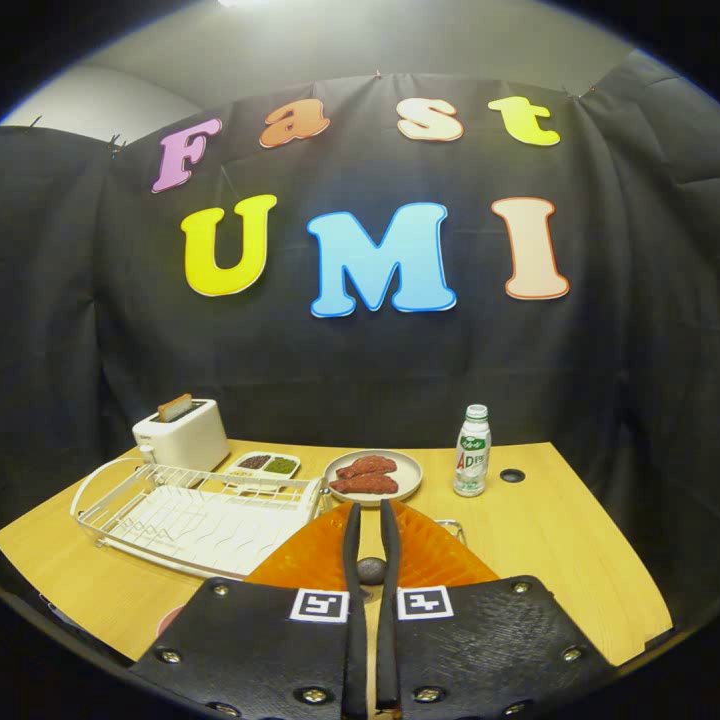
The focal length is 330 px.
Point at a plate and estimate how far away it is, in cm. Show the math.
Location: (407, 476)
Edge pixels: (325, 478), (421, 478)
Size in pixels = 421 - 325 = 96 px
Real size ≈ 19.9 cm
Depth = focal length × real size / size in pixels = 330 × 19.9 / 96 = 68.4 cm
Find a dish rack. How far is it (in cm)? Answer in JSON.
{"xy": [198, 531], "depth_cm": 44.5}
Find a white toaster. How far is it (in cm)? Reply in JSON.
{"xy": [180, 443], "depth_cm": 58.4}
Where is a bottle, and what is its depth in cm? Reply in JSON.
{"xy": [473, 433], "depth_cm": 53.3}
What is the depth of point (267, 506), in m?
0.54
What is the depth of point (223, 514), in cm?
50.4
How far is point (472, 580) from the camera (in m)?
0.07
